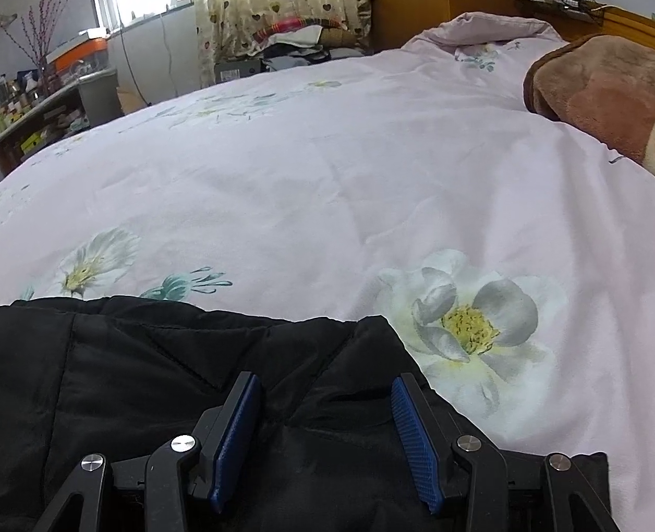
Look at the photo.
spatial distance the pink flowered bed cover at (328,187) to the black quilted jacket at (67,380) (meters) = 0.212
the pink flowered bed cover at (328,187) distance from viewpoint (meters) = 0.241
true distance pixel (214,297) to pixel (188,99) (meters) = 0.752
